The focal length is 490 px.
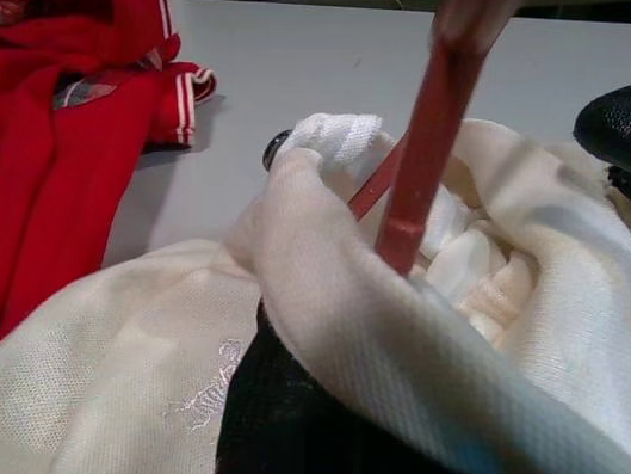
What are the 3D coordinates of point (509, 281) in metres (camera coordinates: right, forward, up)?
(0.044, 0.109, -0.010)

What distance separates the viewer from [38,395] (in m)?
0.113

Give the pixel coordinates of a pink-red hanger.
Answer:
(426,159)

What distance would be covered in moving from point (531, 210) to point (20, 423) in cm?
13.2

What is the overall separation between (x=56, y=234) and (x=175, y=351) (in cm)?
9.9

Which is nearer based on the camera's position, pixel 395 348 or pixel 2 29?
pixel 395 348

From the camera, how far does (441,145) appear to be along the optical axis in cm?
6.1

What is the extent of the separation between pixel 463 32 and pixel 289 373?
0.151 ft

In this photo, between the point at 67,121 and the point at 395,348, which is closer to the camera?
the point at 395,348

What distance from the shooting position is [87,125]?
250mm

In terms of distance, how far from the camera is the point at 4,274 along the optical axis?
17.9 centimetres

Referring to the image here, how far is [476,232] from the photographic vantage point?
12.7cm

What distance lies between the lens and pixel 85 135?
24.4 cm

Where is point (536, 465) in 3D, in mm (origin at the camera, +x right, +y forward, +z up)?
(28, 61, -29)

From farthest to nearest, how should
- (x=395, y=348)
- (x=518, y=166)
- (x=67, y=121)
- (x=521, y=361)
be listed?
1. (x=67, y=121)
2. (x=518, y=166)
3. (x=521, y=361)
4. (x=395, y=348)

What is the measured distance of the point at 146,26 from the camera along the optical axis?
0.272 metres

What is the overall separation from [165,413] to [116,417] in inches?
0.43

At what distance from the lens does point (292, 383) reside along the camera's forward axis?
60mm
